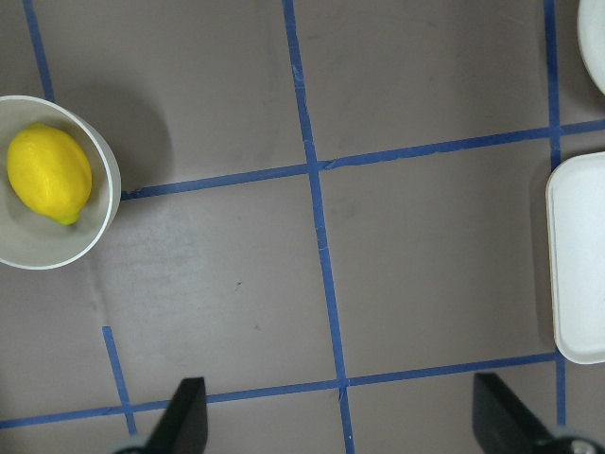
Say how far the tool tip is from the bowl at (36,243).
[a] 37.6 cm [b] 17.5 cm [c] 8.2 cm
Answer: a
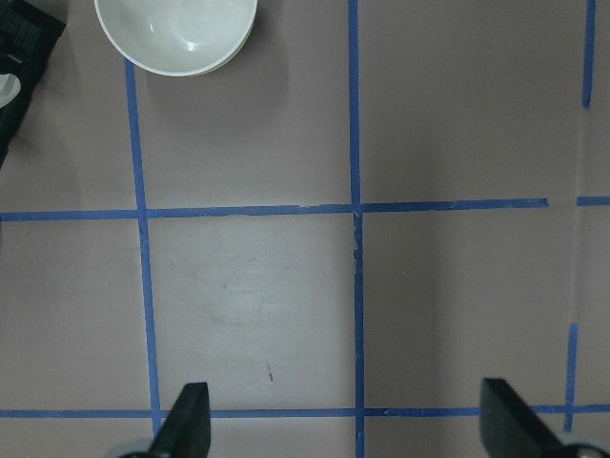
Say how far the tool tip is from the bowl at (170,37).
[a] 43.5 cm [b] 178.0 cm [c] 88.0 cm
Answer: a
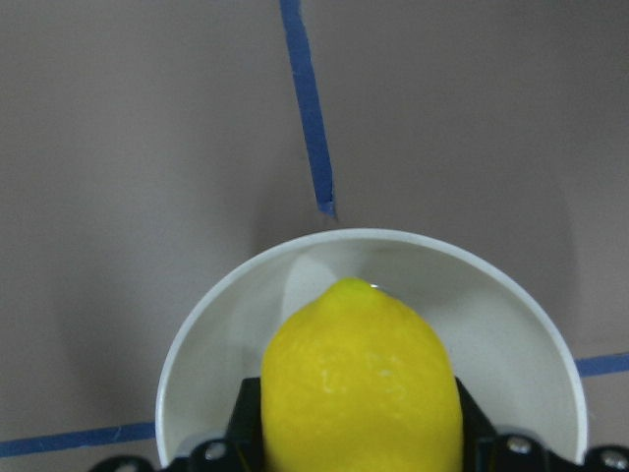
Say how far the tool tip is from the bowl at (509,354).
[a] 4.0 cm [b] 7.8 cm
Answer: b
